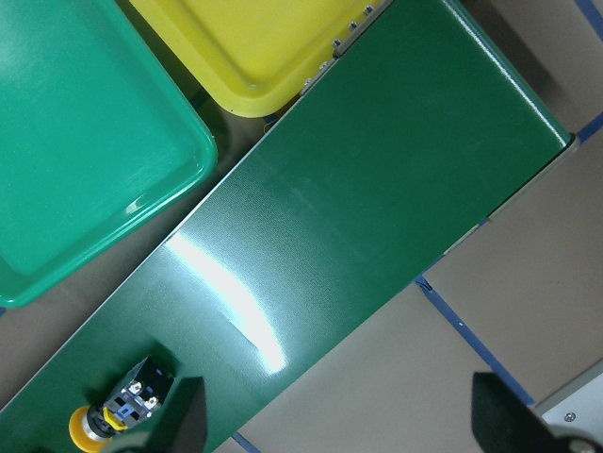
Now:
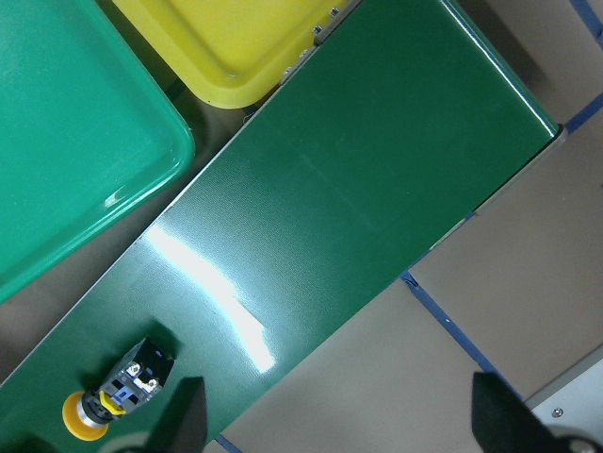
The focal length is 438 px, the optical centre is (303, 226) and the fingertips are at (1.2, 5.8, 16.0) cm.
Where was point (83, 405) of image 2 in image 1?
[88, 420]
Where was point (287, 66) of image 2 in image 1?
[308, 77]
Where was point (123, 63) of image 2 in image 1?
[150, 72]
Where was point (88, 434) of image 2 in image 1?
[92, 447]
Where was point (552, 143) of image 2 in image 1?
[564, 153]
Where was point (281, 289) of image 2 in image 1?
[291, 299]
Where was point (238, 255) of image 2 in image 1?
[254, 263]
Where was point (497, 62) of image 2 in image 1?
[510, 74]
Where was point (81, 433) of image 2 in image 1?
[86, 446]
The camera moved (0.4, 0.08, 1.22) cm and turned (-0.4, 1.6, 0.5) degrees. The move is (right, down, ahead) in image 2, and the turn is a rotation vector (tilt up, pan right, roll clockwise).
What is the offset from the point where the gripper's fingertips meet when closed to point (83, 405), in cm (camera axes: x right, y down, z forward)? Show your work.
Same point in image 1: (88, 420)
Lens distortion: too large to triangulate
Depth ≈ 32.6 cm
Right of the camera = (x - centre x) × depth / focal length = (83 - 303) × 32.6 / 438 = -16.4 cm
Down from the camera = (y - centre y) × depth / focal length = (405 - 226) × 32.6 / 438 = 13.3 cm
From the fingertips = (right, down, depth) - fingertips = (-16.4, 13.3, 32.6) - (1.2, 5.8, 16.0) = (-17.6, 7.5, 16.6) cm
Is that point where the fingertips would close? no
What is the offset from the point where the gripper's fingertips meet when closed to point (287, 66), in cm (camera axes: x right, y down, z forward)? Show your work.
Same point in image 1: (308, 77)
Lens distortion: small
With the camera's turn undone = (308, 77) rotated by (0.4, -1.6, -0.5) degrees = (294, 74)
Disparity in y = 74 - 66 = 8 px, too small to triangulate
Depth ≈ 30.9 cm
Right of the camera = (x - centre x) × depth / focal length = (287 - 303) × 30.9 / 438 = -1.1 cm
Down from the camera = (y - centre y) × depth / focal length = (66 - 226) × 30.9 / 438 = -11.3 cm
From the fingertips = (right, down, depth) - fingertips = (-1.1, -11.3, 30.9) - (1.2, 5.8, 16.0) = (-2.3, -17.1, 14.9) cm
Is that point where the fingertips would close? no
